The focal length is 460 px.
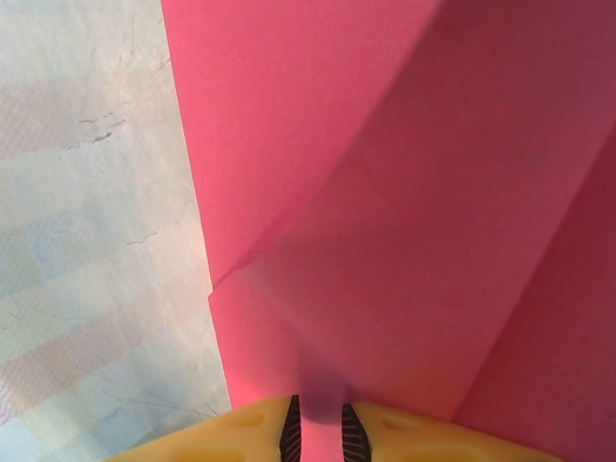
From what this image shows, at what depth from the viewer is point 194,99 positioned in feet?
0.29

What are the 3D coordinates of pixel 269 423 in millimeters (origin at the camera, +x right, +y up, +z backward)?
(-6, -32, -74)

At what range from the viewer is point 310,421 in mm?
100

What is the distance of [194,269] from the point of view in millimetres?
108

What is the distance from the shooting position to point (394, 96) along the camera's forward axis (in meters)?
0.06

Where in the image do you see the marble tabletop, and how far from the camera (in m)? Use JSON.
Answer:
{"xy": [66, 197], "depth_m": 0.137}

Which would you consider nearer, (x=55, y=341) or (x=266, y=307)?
(x=266, y=307)

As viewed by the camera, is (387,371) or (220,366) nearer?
(387,371)

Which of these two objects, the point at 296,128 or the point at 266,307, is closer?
the point at 296,128

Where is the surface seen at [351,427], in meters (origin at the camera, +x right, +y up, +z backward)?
(0.008, -0.035, -0.081)

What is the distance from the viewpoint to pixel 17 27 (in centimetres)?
11.9

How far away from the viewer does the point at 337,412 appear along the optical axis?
0.09m

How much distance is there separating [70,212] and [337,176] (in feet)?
0.33

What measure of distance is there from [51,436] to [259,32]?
280 millimetres

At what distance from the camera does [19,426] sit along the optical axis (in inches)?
12.18

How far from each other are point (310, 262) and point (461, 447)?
0.04m

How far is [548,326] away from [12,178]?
167mm

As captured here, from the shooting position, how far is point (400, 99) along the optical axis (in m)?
0.06
